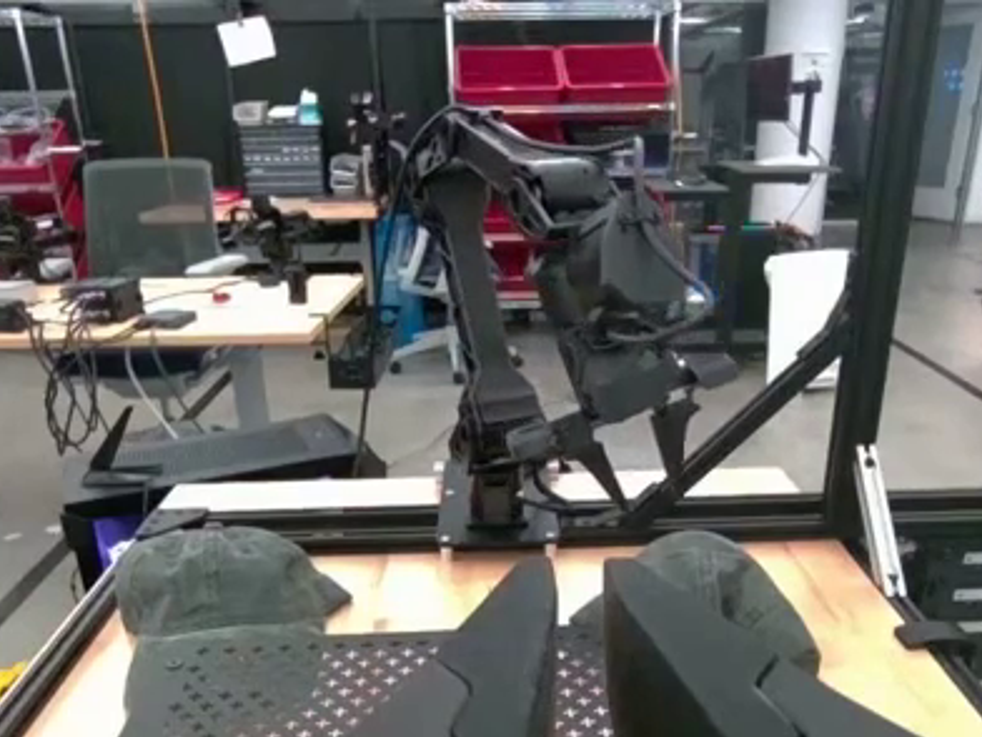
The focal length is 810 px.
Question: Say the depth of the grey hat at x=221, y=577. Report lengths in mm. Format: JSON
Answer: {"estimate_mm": 676}

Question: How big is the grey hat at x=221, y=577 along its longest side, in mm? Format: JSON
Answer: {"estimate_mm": 174}

